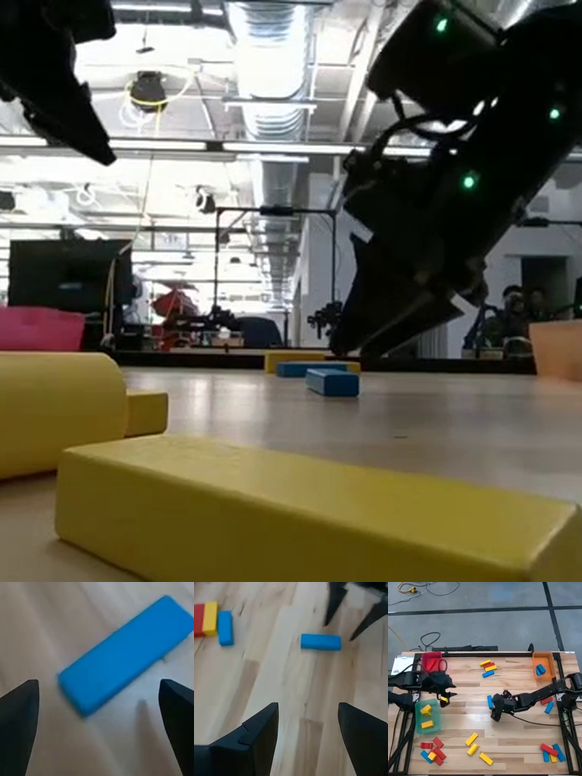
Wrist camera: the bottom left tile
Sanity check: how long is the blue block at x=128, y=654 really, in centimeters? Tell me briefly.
Best guess, 8 centimetres.
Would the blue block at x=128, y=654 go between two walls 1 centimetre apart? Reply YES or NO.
NO.
